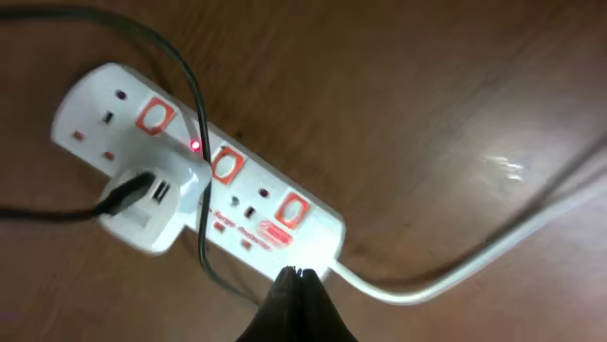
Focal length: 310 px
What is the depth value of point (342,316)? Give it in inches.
10.5 in.

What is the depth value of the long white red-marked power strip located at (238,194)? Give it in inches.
8.2 in.

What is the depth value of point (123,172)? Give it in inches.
6.8 in.

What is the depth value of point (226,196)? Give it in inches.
8.2 in.

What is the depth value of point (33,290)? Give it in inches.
10.4 in.

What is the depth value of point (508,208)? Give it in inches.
9.4 in.

